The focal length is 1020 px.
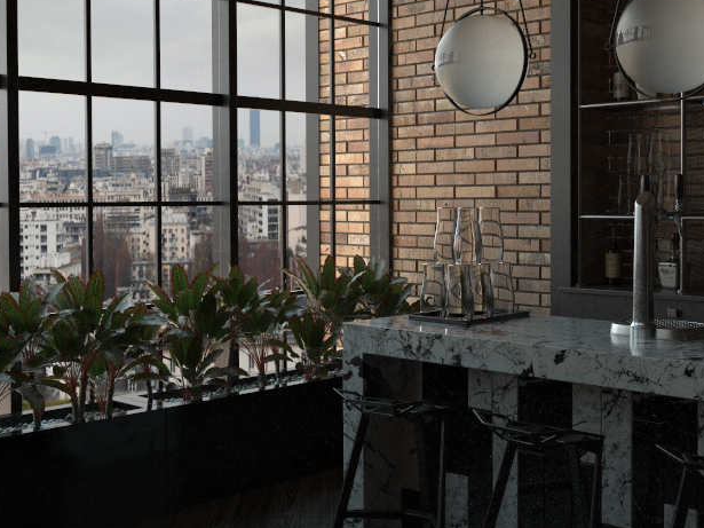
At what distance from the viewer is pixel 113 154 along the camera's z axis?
4.80 meters

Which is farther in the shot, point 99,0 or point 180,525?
point 99,0

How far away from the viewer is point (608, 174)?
18.2 feet

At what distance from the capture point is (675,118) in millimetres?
5269

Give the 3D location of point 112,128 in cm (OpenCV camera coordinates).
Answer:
(-114, -64, 479)

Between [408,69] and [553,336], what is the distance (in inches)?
118

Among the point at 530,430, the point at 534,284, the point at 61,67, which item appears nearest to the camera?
the point at 530,430

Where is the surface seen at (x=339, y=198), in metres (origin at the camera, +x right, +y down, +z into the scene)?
(-0.07, -0.38, 5.92)

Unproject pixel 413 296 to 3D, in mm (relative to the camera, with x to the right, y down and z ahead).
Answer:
(367, 189, 6064)

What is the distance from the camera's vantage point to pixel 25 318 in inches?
155

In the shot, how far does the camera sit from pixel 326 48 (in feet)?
19.0

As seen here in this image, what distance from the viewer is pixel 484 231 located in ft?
12.5

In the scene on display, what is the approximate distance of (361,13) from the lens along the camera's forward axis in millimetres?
5985

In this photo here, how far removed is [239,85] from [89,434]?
6.88ft

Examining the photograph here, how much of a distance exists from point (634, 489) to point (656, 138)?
7.96ft

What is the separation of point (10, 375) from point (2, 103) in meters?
1.25

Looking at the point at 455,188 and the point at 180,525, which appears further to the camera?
the point at 455,188

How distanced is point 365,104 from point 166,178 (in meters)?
1.52

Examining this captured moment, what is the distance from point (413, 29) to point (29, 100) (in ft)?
7.92

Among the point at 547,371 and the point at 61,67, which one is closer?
the point at 547,371

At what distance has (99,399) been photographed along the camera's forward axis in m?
4.46

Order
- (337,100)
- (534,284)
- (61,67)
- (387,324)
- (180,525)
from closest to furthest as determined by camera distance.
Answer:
(387,324) < (180,525) < (61,67) < (534,284) < (337,100)

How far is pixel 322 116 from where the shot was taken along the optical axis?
228 inches
